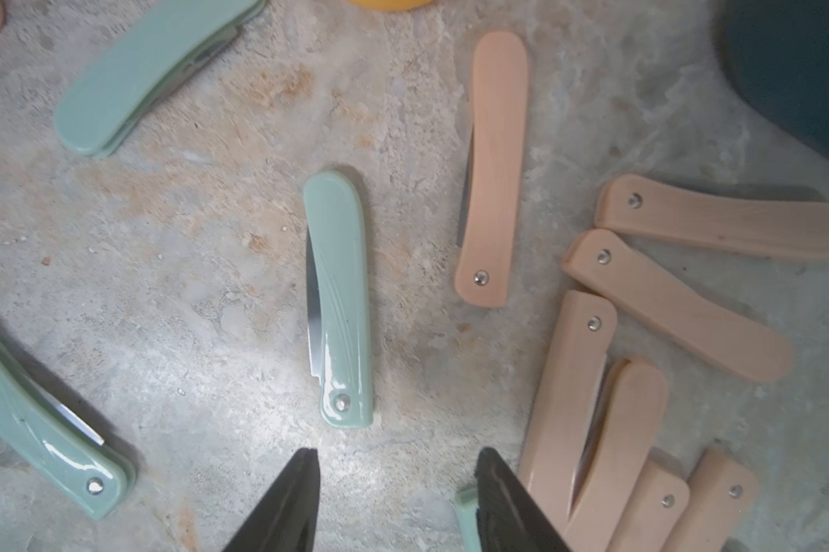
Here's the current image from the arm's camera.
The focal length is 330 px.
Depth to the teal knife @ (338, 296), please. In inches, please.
5.3 in

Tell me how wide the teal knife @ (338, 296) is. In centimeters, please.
2.6 cm

